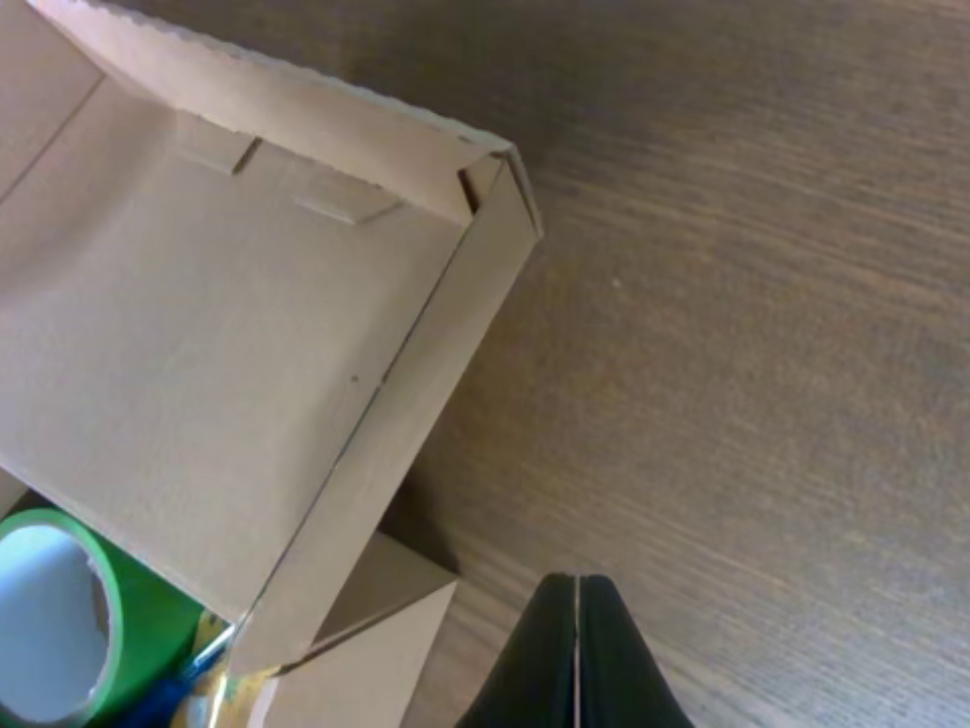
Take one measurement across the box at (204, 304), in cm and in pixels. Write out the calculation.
Real size ~ 14.7 cm
Opposite edges: (146, 563), (260, 58)
Apparent size = sqrt((260 - 146)**2 + (563 - 58)**2) = 518 px
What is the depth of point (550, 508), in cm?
25.4
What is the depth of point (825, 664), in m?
0.222
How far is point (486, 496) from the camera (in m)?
0.262
